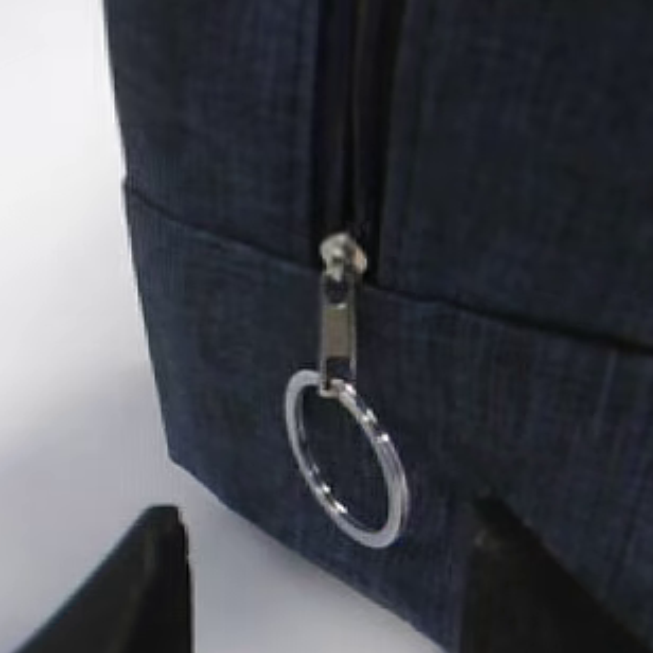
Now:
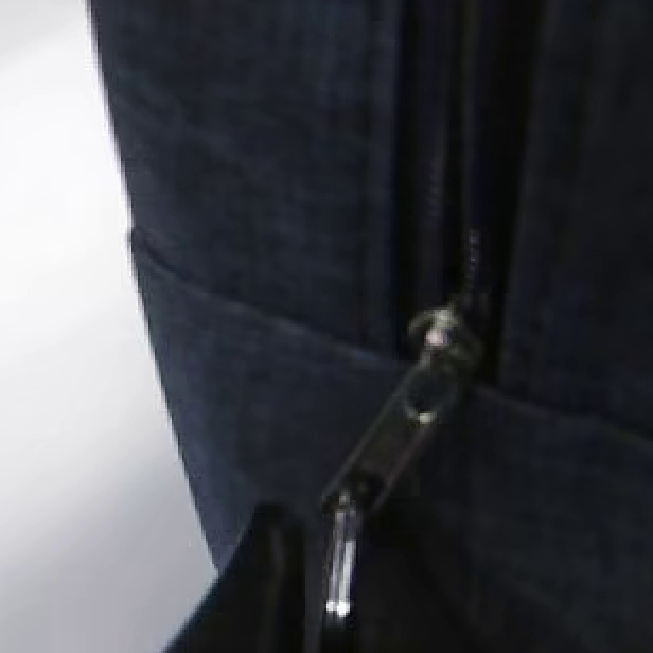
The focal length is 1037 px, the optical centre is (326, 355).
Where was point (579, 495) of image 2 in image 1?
[431, 351]
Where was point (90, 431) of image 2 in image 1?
[42, 361]
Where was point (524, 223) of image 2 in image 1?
[393, 174]
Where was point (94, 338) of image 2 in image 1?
[37, 285]
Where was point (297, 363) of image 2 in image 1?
[245, 273]
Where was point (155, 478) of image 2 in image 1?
[103, 395]
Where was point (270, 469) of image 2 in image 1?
[223, 352]
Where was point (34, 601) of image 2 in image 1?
[11, 492]
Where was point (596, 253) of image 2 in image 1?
[435, 192]
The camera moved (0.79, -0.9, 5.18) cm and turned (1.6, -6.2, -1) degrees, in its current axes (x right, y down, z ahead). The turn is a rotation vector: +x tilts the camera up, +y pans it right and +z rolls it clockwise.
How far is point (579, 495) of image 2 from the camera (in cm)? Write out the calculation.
Same point in image 1: (431, 351)
Lens distortion: small
With the camera's turn undone = (431, 351) rotated by (-1.6, 6.2, 1) degrees = (546, 383)
Parallax in y = 383 - 495 = -112 px
Pixels from centre = 383 - 355 = 28 px
Depth = (focal length * move down - pixels from centre * move ahead) / parallax = (1037 * (-0.9) - 28 * 5.18) / (-112) = (-933.3 - 145.04) / (-112) = -1078.34 / (-112) = 9.6 cm
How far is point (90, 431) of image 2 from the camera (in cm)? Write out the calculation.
Same point in image 1: (42, 361)
Lens distortion: small
With the camera's turn undone = (42, 361) rotated by (-1.6, 6.2, 1) degrees = (159, 386)
Parallax in x = 159 - 90 = 69 px
Pixels from centre = 159 - 326 = -167 px
Depth = (focal length * move right - pixels from centre * move ahead) / parallax = (1037 * 0.79 - (-167) * 5.18) / 69 = (819.23 - (-865.06)) / 69 = 1684.29 / 69 = 24.4 cm
